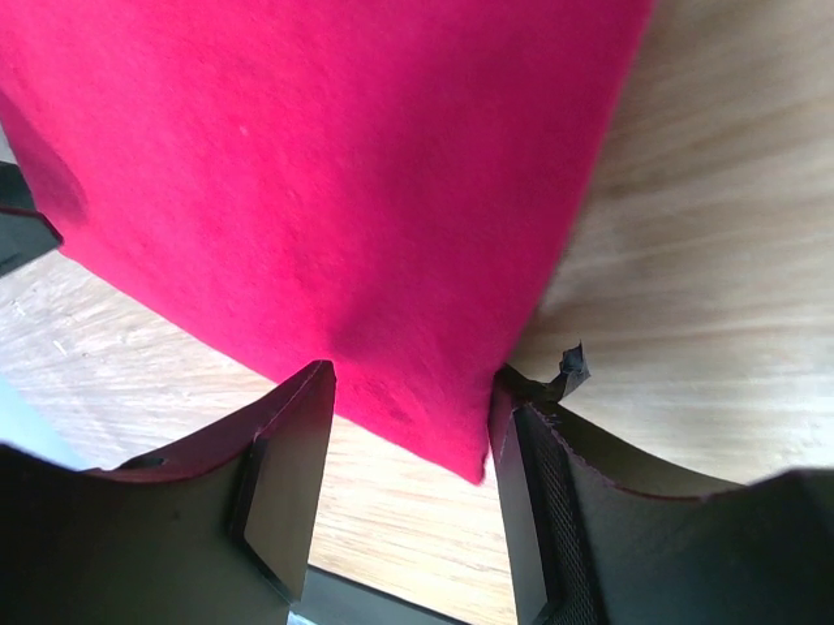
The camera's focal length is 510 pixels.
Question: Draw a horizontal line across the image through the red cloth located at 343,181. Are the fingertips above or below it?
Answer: In the image, the fingertips are below the red cloth located at 343,181.

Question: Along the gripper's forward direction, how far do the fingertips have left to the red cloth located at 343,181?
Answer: Ignoring sideways offset, the red cloth located at 343,181 is ahead of the fingertips along the gripper's pointing direction by 19 millimetres.

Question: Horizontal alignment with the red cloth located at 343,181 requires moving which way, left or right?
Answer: From the hand's current position, the red cloth located at 343,181 is to the left.

